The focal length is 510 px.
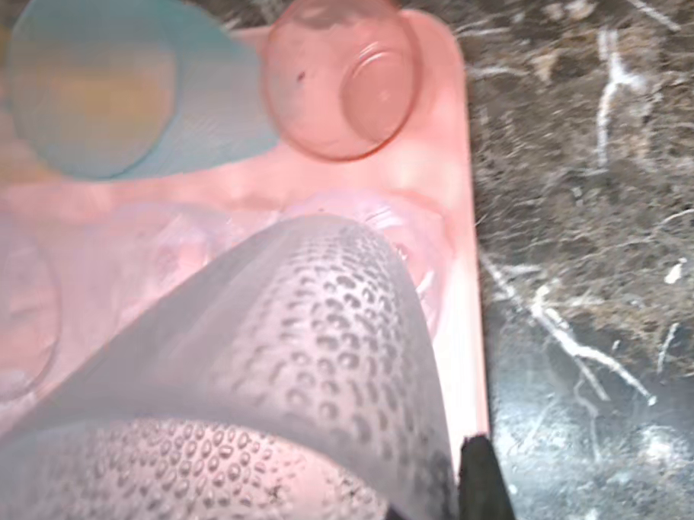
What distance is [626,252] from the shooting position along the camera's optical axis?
10.27 inches

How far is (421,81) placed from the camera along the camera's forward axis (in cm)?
28.1

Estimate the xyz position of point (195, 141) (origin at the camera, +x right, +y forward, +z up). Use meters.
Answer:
(-0.062, 0.231, 0.048)

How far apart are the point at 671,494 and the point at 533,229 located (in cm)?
15.6

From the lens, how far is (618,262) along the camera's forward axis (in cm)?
26.3

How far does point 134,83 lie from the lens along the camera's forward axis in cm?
21.3

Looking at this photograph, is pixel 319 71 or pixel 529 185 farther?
pixel 319 71

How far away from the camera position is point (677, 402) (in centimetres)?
26.4

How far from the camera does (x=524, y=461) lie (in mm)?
300

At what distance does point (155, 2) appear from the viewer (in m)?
0.206

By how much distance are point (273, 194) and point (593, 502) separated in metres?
0.250

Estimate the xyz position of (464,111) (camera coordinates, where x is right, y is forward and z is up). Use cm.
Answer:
(6.5, 26.9, 7.7)

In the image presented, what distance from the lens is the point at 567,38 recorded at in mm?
254

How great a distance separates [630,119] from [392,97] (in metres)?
0.135

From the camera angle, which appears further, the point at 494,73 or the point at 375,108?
the point at 375,108

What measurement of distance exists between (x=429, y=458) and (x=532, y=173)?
22.3cm

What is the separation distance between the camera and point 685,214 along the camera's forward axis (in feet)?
0.809

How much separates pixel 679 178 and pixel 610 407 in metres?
0.125

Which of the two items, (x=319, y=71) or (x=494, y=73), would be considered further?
(x=319, y=71)

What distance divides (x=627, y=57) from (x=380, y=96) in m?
0.140

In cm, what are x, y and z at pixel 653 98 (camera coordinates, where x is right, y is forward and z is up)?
(16.5, 24.3, 8.1)
